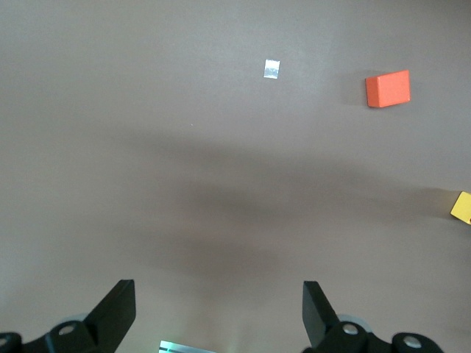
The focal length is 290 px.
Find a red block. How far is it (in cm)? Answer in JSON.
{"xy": [388, 90], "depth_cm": 45.6}
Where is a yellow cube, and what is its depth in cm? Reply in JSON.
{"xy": [457, 212], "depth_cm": 54.2}
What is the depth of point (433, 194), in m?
0.549
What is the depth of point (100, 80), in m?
0.512
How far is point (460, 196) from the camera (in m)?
0.543
